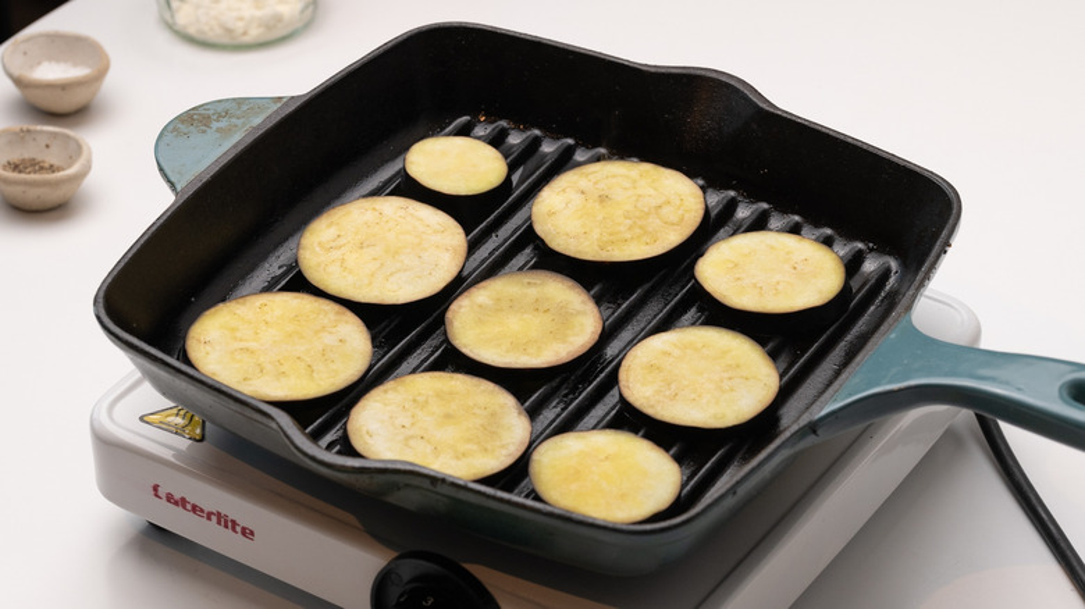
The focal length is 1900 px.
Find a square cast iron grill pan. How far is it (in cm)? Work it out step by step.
Position in the image: (630, 295)
Endpoints: (116, 267), (936, 260)
Span in pixels = sqrt((936 - 116)^2 + (267 - 260)^2) = 820 px
Real span: about 30.5 cm
Depth = focal length * real span / span in pixels = 1900 * 30.5 / 820 = 70.7 cm
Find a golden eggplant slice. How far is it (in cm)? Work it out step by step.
Position in the image: (280, 345)
Endpoints: (185, 341), (372, 349)
Span in pixels = sqrt((372 - 185)^2 + (349 - 341)^2) = 187 px
Real span: about 6.5 cm
Depth = focal length * real span / span in pixels = 1900 * 6.5 / 187 = 66.0 cm
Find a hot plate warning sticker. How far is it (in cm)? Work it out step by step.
Position in the image: (175, 423)
Endpoints: (143, 415), (202, 430)
Span in pixels = sqrt((202 - 143)^2 + (430 - 415)^2) = 61 px
Real span: about 2.0 cm
Depth = focal length * real span / span in pixels = 1900 * 2.0 / 61 = 62.3 cm
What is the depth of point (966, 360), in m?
0.590
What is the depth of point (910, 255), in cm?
70.2
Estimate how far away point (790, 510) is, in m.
0.625
